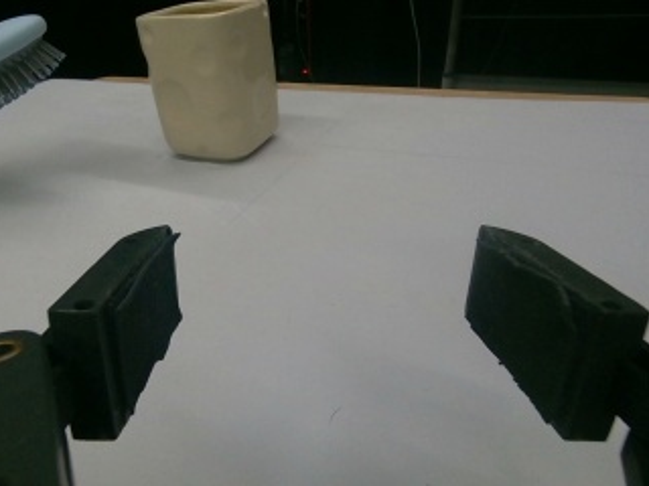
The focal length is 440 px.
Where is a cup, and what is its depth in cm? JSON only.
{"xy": [209, 75], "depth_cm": 30.8}
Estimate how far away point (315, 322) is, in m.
0.197
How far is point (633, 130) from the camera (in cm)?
34.1
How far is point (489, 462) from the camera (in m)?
0.140
